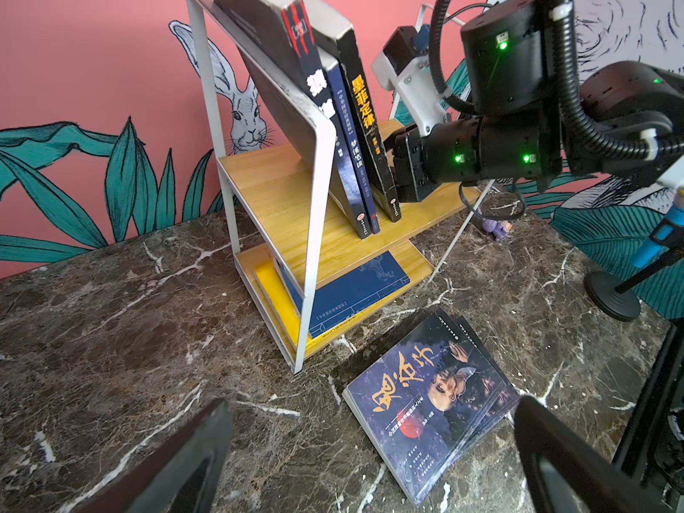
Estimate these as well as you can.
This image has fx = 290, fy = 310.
> In a straight line, how far is the black book located at <274, 24> from the fingertips? Reply in plain English.
Something like 16.7cm.
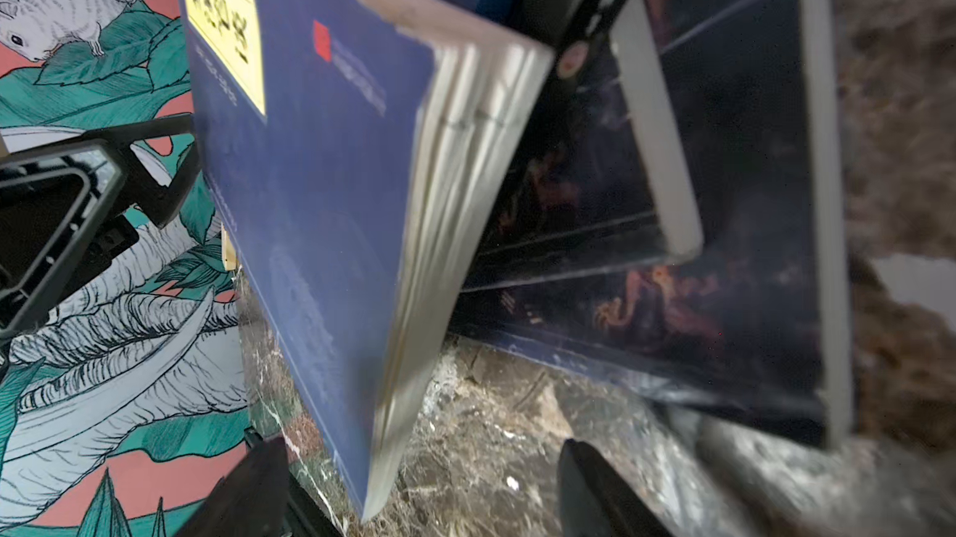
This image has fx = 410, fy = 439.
> In a straight line, how far is the yellow label located at <219, 4> from the fingertips? Reply in plain English.
Something like 13.2cm.
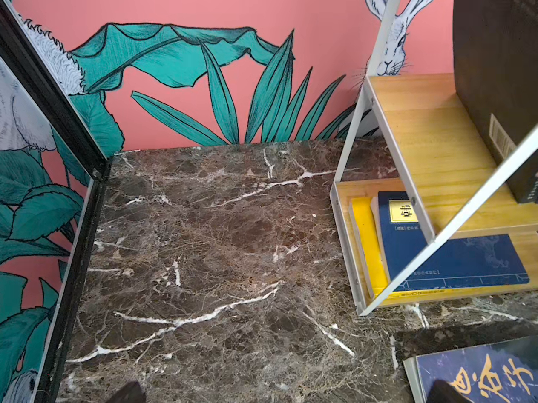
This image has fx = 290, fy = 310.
> In a straight line, how far is the blue book located at <474, 261> from the fingertips? Reply in plain English.
Something like 38.3cm.
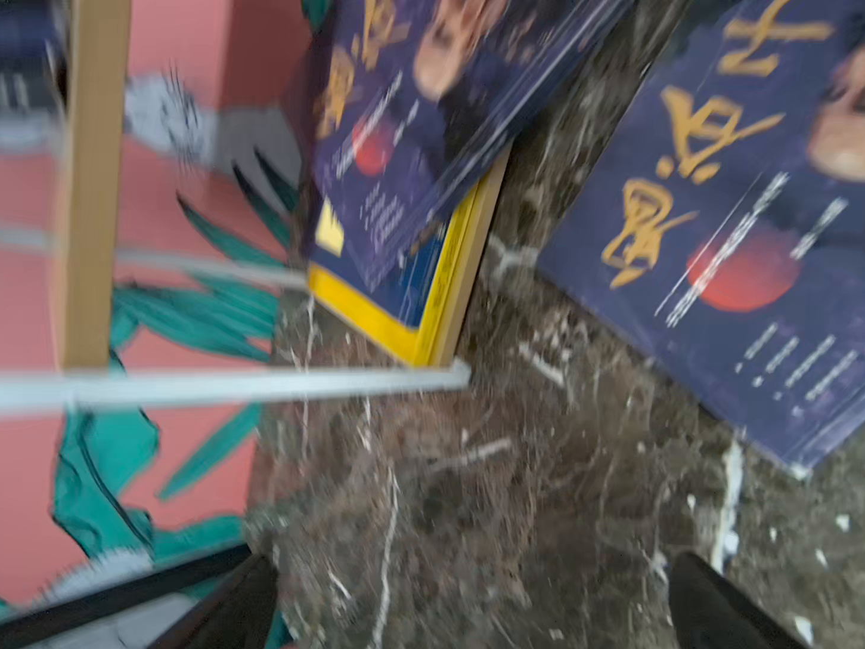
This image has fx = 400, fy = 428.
> In a straight line, how far is the yellow-spined book located at <411, 317> from the fingertips? Reply in plain English.
Something like 16.9cm.
